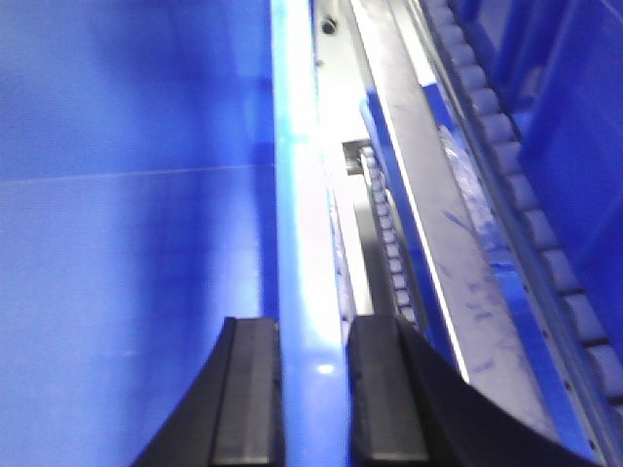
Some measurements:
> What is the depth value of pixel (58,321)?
~27.9 cm
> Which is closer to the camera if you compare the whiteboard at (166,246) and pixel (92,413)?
No whiteboard in view
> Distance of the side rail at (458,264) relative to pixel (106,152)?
~23.6 cm
